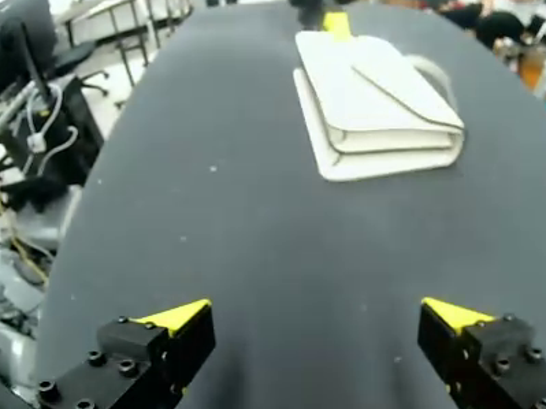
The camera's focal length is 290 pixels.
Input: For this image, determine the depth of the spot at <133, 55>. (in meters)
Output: 2.268 m or so.
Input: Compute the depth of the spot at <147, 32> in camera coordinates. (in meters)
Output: I'd say 2.552 m.
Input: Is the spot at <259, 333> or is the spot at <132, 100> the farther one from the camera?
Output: The spot at <132, 100> is further.
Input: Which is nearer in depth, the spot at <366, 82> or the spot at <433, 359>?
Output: the spot at <433, 359>
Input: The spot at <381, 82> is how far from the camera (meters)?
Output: I'd estimate 0.240 m.
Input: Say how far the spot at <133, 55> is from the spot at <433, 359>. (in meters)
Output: The distance is about 2.976 m.
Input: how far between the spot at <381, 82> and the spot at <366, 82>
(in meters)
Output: approx 0.014 m
